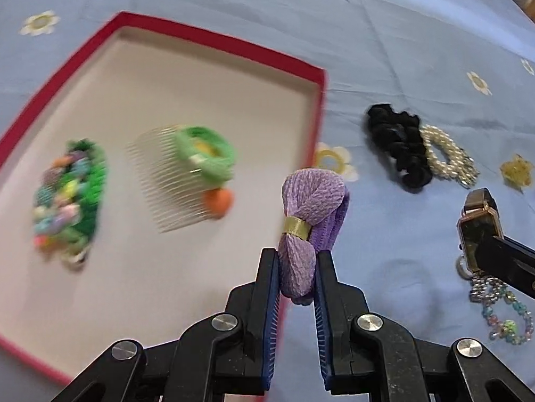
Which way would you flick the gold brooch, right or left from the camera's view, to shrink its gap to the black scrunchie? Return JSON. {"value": "left"}
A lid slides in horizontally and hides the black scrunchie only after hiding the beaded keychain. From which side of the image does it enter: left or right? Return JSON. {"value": "right"}
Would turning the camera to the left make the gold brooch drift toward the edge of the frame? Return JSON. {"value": "yes"}
